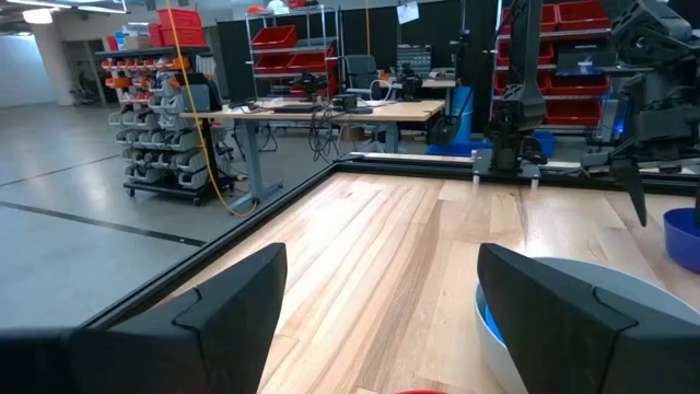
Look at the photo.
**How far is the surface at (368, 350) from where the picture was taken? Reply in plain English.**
32 cm from the camera.

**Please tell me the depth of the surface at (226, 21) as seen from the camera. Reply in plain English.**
499 cm from the camera.

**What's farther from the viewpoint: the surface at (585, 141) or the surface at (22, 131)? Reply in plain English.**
The surface at (22, 131) is farther.

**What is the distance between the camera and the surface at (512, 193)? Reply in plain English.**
Roughly 66 cm from the viewpoint.

